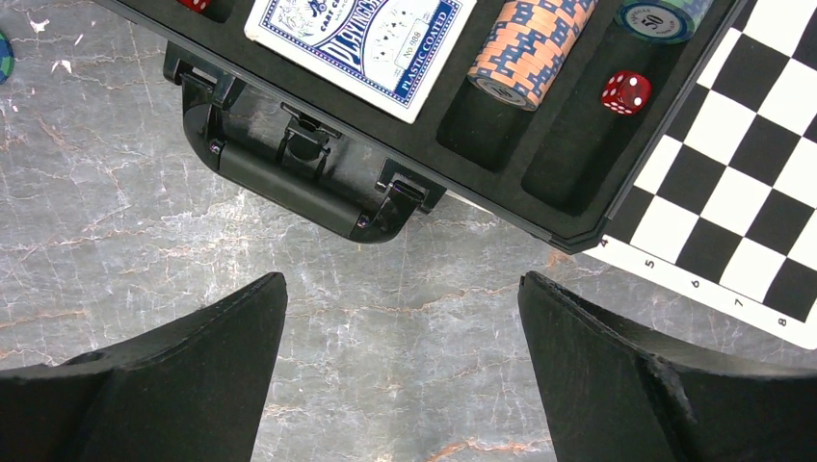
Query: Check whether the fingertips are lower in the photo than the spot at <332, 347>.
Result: No.
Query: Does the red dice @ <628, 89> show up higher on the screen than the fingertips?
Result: Yes.
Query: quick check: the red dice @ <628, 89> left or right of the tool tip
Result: Confirmed: right.
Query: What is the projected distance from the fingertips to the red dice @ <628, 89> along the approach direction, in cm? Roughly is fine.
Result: 12 cm more.
